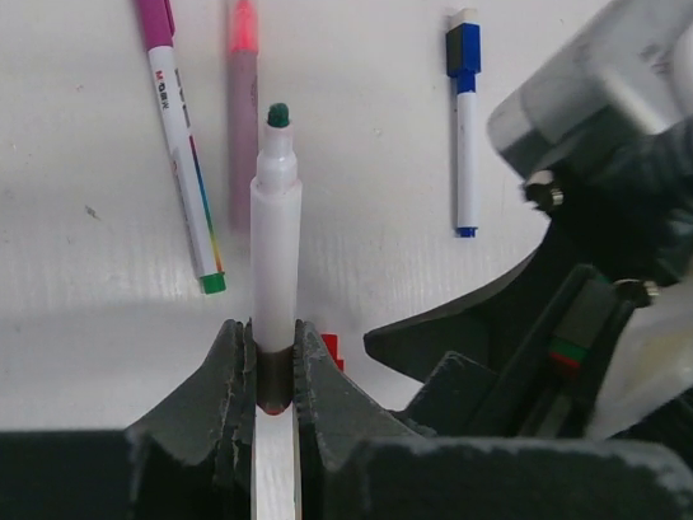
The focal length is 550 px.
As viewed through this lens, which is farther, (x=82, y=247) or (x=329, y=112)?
(x=329, y=112)

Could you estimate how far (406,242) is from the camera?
26.8 centimetres

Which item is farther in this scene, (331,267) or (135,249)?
(331,267)

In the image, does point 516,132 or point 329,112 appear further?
point 329,112

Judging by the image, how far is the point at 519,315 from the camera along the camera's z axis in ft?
0.562

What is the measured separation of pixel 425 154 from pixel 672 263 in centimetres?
19.8

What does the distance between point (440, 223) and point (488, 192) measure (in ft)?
0.114

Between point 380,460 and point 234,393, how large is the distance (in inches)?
2.36

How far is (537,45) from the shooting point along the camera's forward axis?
0.311 m

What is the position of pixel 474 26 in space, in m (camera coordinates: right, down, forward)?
(0.062, -0.114, 0.275)

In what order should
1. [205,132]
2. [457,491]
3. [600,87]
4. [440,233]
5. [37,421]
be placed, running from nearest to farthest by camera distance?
[457,491] → [600,87] → [37,421] → [205,132] → [440,233]

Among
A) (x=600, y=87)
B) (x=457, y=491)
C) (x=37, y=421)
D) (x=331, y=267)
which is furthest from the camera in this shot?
(x=331, y=267)

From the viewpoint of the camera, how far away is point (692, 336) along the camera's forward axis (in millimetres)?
92

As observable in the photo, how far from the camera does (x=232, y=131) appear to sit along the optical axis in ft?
0.742

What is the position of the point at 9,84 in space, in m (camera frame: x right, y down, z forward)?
(-0.124, -0.065, 0.191)

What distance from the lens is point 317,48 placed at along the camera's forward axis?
24.9 centimetres

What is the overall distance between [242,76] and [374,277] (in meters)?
0.106

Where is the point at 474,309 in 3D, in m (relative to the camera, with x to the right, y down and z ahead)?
(0.041, 0.016, 0.184)

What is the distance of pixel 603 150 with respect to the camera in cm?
8.1

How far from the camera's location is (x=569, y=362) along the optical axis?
0.391 feet

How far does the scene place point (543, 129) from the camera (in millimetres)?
84

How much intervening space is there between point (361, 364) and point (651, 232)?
18.4cm

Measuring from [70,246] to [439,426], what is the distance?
6.09 inches
